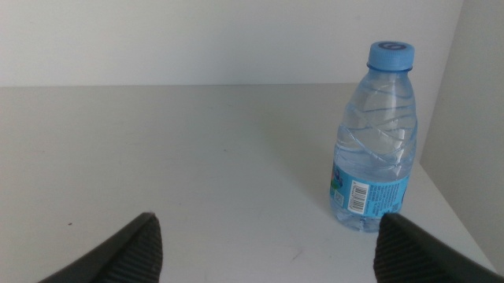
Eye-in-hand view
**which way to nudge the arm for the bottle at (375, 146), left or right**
right

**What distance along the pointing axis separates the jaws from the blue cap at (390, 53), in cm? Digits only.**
15.3

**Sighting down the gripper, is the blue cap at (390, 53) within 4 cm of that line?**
no

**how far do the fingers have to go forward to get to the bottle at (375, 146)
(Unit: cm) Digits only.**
15.8

